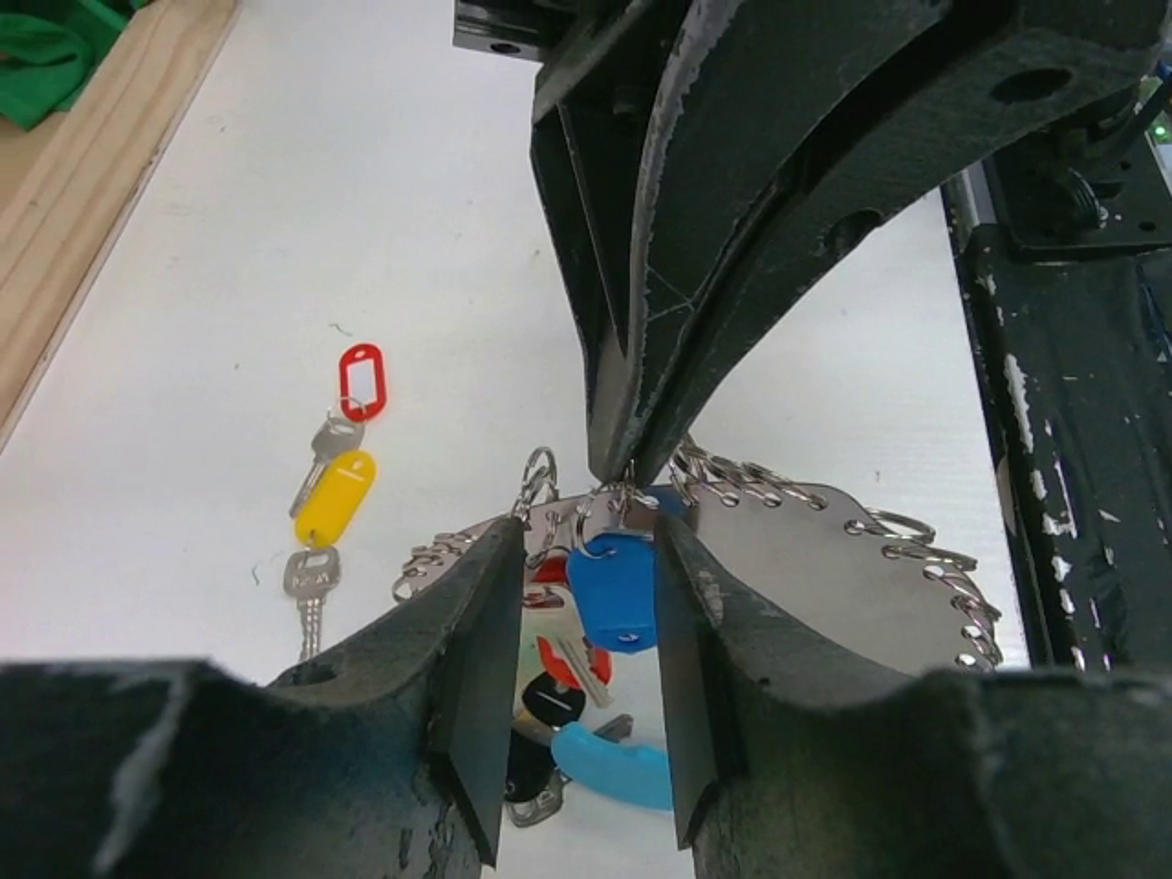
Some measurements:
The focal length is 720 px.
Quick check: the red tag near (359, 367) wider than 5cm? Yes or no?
no
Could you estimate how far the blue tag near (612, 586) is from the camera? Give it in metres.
0.168
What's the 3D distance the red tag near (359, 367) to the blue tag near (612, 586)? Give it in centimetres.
24.0
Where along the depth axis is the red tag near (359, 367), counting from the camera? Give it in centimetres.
36.0
